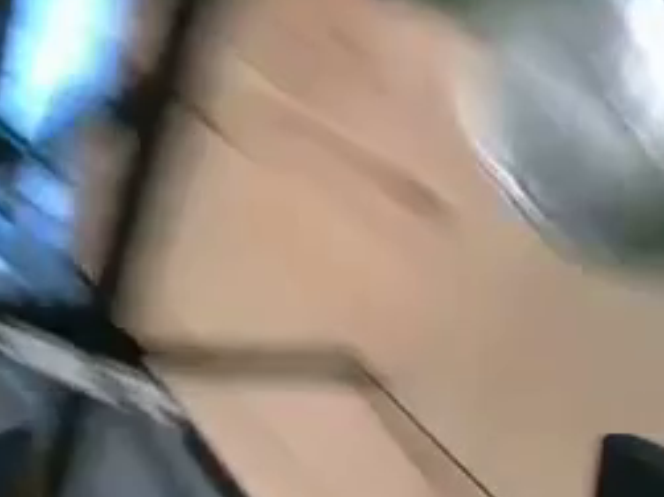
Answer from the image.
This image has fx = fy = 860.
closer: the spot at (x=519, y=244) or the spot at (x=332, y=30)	The spot at (x=519, y=244)
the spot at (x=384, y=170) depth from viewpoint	19.0 inches
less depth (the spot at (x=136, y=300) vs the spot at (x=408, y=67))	The spot at (x=408, y=67)
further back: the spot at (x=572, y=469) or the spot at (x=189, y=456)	The spot at (x=189, y=456)
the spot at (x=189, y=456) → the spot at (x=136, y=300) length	6.2 inches
